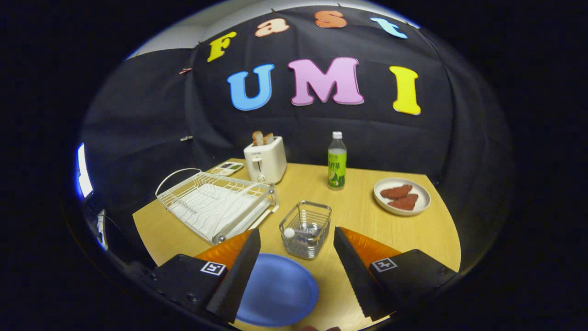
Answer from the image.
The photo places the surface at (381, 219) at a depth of 13.0 inches.
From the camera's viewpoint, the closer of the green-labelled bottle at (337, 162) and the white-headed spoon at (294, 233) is the white-headed spoon.
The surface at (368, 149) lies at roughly 25.7 inches from the camera.
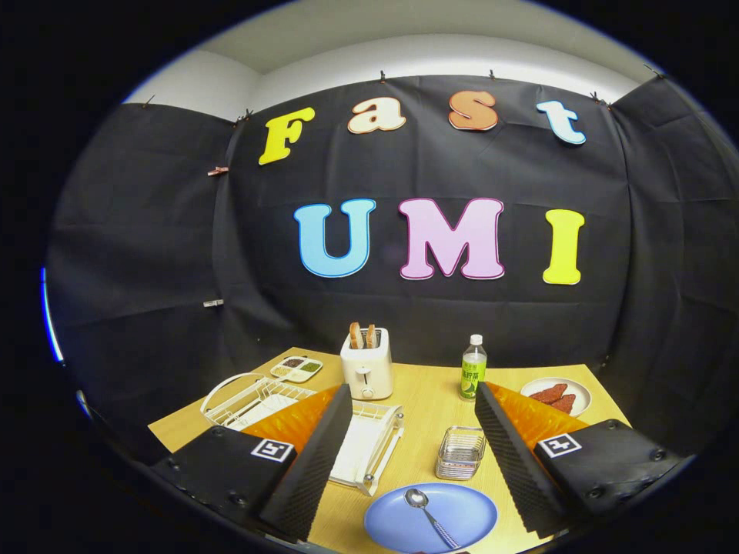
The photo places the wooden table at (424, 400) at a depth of 22.6 inches.
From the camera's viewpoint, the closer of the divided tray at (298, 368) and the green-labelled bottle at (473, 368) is the green-labelled bottle.
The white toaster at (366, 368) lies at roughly 22.5 inches from the camera.
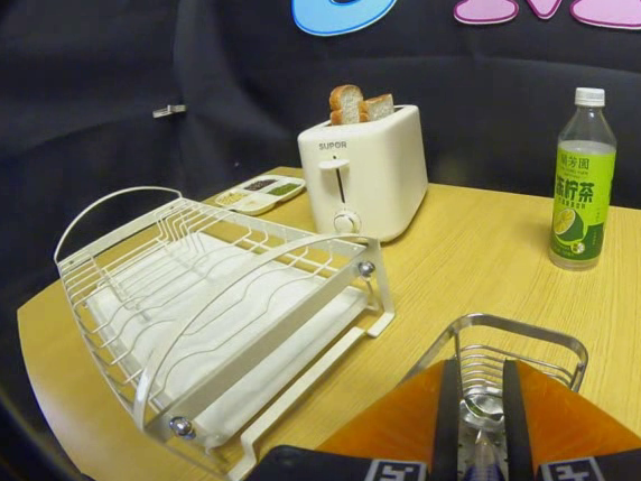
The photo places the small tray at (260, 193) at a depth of 27.2 inches.
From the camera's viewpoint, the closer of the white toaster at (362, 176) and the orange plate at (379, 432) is the orange plate.
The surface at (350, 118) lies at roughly 18.4 inches from the camera.
